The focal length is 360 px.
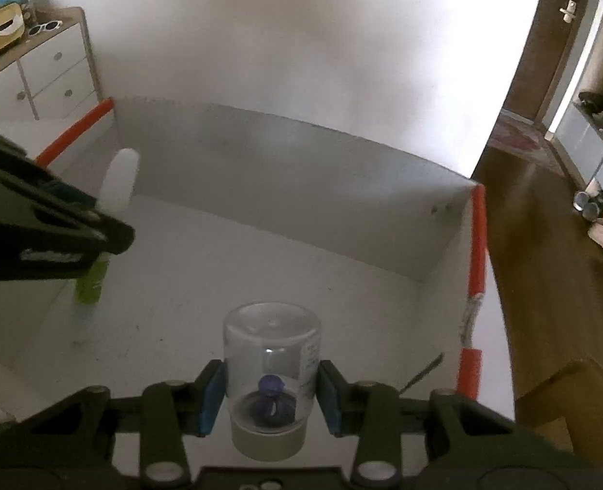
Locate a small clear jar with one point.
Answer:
(271, 369)

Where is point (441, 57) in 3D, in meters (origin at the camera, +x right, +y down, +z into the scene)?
(0.370, -0.494, 0.800)

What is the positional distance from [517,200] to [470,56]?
3.506 ft

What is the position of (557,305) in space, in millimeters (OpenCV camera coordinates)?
(1058, 213, 1191)

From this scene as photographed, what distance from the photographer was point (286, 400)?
120mm

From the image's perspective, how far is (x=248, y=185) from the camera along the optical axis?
0.260 metres

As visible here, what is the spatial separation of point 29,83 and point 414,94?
1.018m

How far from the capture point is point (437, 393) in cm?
9.4

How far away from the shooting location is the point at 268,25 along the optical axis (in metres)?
0.816

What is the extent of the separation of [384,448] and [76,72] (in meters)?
1.176

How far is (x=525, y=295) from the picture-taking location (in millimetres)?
1212

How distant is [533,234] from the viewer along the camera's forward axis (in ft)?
4.731

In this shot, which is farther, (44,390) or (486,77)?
(486,77)

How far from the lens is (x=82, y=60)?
844mm

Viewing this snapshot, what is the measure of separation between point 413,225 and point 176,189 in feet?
0.620

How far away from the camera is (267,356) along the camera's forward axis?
0.120m

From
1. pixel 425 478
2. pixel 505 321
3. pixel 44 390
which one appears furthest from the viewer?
pixel 505 321

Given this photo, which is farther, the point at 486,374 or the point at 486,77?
the point at 486,77
